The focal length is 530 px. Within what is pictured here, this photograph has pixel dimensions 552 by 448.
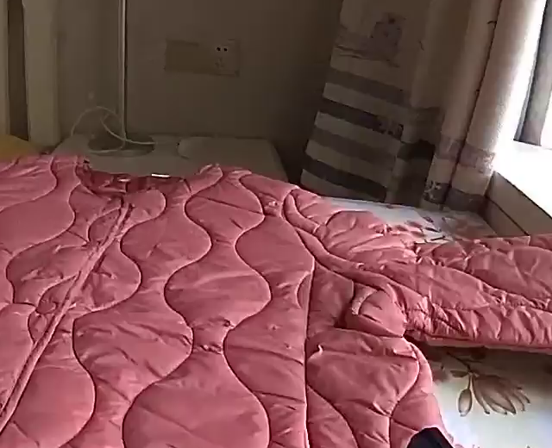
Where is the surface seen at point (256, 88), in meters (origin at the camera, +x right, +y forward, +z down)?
(-0.041, 1.291, -0.337)

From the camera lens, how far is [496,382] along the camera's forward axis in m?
0.373

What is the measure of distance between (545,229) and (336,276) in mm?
275

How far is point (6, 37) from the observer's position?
1.122m

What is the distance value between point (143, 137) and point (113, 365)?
40.73 inches

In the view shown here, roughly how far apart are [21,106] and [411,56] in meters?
0.921

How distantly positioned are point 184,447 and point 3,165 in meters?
0.449

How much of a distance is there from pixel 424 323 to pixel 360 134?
0.681 m

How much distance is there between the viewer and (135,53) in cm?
121.7

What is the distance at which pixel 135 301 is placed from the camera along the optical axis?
14.33 inches

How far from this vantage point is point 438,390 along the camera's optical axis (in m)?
0.357

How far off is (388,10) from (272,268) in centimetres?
69.9

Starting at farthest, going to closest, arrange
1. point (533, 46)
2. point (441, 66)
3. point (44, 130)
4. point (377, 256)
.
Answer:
point (44, 130) → point (441, 66) → point (533, 46) → point (377, 256)

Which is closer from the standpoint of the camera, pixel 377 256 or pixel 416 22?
pixel 377 256

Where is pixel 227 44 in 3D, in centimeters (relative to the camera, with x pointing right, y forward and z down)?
(-10.6, 124.0, -43.9)

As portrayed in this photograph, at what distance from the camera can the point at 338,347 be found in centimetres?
33.4

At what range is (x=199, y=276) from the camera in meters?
0.406

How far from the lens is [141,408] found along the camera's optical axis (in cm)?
26.8

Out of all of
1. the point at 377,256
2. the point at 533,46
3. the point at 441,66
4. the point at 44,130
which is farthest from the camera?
the point at 44,130

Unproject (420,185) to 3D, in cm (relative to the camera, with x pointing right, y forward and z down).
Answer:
(24.3, 86.9, -6.7)

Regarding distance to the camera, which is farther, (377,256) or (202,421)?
(377,256)

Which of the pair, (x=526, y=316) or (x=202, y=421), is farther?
(x=526, y=316)

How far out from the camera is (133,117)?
127.3cm
